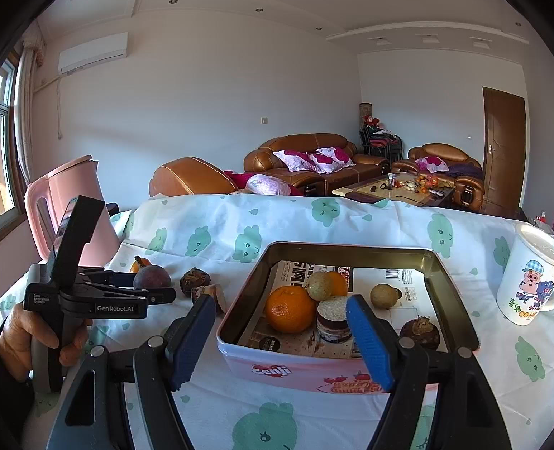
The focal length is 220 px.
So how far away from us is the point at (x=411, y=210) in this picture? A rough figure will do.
Approximately 28 cm
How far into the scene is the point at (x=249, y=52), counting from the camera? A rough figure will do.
Approximately 231 cm
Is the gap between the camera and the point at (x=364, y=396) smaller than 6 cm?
No
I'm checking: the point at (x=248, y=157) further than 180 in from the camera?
No
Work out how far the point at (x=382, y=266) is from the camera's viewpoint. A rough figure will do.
Approximately 24 cm
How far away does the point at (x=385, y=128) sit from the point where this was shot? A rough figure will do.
Approximately 377 cm
